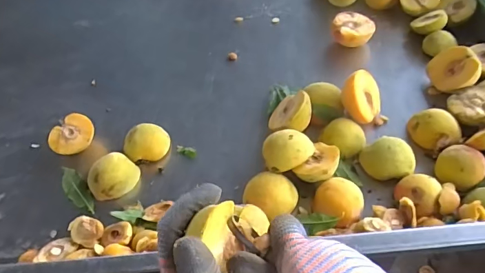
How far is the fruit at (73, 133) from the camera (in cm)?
57.1
